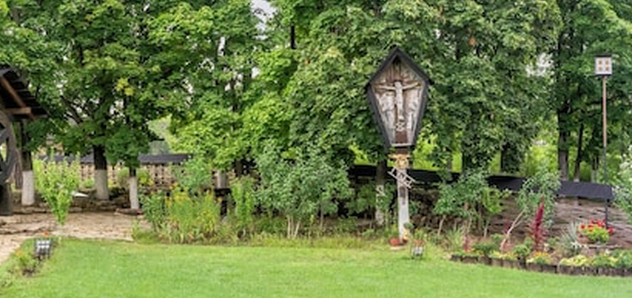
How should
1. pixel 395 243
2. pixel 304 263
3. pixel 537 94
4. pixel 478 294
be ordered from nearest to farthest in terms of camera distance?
pixel 478 294, pixel 304 263, pixel 395 243, pixel 537 94

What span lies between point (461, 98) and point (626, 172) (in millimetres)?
3889

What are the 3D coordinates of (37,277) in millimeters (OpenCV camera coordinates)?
(-3849, 1768, 9811)

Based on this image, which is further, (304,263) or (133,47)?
(133,47)

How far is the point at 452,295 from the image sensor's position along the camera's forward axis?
944cm

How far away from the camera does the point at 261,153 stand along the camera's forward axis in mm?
16971

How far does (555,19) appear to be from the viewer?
17502 millimetres

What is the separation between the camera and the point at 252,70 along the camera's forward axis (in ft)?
61.8

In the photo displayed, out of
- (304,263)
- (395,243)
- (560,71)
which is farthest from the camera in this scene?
(560,71)

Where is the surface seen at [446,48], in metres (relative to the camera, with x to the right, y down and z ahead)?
(3.01, -2.32, 16.32)

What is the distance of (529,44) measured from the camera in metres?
16.0

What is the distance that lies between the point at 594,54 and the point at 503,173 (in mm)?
4760

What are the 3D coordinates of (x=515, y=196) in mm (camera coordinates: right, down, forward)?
(4857, 1160, 17275)

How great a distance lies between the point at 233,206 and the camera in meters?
17.8

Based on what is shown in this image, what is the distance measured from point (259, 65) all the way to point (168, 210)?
188 inches

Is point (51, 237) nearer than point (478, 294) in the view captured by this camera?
No

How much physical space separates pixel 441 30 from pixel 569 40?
738 cm

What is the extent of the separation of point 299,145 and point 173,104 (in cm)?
424

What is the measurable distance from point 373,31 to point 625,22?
858 centimetres

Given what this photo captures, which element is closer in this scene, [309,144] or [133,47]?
[309,144]

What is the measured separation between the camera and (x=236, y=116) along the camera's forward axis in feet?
58.1

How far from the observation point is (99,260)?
11.5 metres

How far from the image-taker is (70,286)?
362 inches
